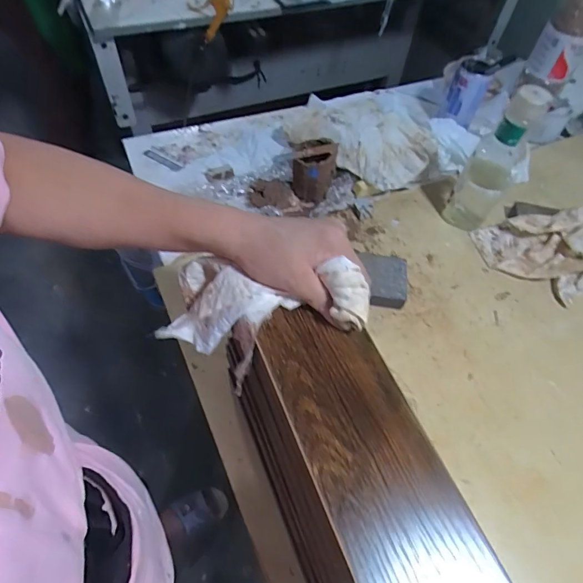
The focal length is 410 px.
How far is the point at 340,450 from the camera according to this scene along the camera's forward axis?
0.271 meters

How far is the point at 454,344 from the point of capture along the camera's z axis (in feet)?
1.689

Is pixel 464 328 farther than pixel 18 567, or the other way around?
pixel 464 328

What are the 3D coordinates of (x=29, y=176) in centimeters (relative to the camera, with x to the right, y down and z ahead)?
(-20.6, -9.0, 31.9)

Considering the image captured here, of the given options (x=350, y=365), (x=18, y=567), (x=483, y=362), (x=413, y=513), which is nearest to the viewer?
(x=18, y=567)

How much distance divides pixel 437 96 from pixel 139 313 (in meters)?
1.171

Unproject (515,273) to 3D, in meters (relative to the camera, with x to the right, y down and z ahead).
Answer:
(0.318, -0.026, 0.577)

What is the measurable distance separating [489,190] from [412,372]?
0.281 metres

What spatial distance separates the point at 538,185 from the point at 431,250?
0.965 feet

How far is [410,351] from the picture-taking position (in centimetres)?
50.7

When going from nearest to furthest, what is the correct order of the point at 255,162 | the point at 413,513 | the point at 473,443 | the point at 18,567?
the point at 18,567, the point at 413,513, the point at 473,443, the point at 255,162

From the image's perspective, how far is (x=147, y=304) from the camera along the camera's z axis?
1.480 metres

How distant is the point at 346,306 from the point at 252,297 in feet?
0.249

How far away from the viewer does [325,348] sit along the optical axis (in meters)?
0.312

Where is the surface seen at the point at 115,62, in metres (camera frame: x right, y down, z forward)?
(-0.430, -0.559, 0.993)

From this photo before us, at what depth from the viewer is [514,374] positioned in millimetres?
496

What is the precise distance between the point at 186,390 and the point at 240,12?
1.139m

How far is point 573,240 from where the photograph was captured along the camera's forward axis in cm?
55.5

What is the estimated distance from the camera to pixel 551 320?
54.8 cm

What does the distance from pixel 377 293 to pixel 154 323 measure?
3.741 feet

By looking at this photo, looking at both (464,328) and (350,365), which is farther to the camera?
(464,328)

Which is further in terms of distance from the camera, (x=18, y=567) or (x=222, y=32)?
(x=222, y=32)

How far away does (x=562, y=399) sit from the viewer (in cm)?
48.1
